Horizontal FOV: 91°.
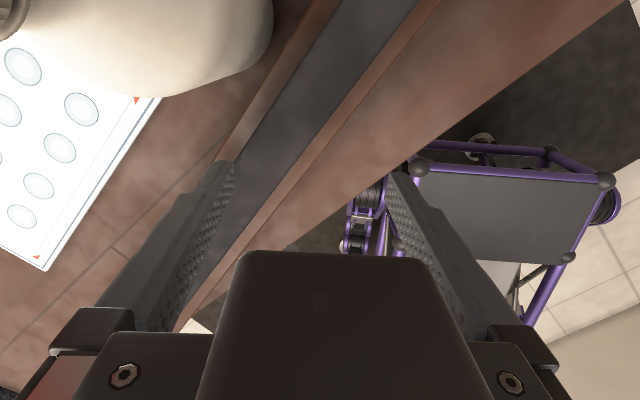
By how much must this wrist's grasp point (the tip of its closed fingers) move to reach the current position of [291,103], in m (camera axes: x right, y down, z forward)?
(-0.011, -0.042, 0.004)

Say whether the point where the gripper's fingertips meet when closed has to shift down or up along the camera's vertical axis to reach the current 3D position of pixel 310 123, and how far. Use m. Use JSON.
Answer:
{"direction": "up", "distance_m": 0.033}

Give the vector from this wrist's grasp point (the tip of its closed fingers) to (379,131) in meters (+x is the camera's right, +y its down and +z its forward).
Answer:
(0.049, -0.040, 0.065)

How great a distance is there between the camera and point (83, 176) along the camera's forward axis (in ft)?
0.824

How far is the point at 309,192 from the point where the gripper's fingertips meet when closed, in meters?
0.090

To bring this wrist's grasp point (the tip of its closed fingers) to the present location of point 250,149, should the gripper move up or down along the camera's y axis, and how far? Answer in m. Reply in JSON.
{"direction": "up", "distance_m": 0.019}

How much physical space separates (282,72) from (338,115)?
0.138ft

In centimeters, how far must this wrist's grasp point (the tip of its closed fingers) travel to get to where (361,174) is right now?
9.0

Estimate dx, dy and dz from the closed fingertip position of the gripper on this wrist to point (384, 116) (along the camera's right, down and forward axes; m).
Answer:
(0.051, -0.050, 0.060)

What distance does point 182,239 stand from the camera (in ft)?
0.335

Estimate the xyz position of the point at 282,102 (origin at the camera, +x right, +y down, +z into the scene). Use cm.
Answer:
(-2.1, -5.3, 17.2)

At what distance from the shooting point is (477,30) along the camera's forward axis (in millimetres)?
202

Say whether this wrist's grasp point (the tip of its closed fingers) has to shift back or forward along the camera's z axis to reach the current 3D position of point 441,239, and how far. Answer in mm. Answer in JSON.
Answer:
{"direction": "back", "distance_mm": 55}

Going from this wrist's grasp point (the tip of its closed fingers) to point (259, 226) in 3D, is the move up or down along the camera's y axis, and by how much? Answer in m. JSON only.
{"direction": "down", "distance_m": 0.030}

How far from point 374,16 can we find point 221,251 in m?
0.170

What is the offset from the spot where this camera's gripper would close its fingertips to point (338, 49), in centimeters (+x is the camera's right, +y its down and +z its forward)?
(1.4, -6.6, -0.9)

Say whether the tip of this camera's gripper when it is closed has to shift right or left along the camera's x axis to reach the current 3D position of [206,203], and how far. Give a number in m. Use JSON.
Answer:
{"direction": "left", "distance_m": 0.040}

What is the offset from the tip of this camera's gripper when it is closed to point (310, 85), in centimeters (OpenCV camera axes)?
(-0.1, -5.1, -0.1)

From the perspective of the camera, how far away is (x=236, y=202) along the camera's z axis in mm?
201

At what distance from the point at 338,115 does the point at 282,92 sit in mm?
42
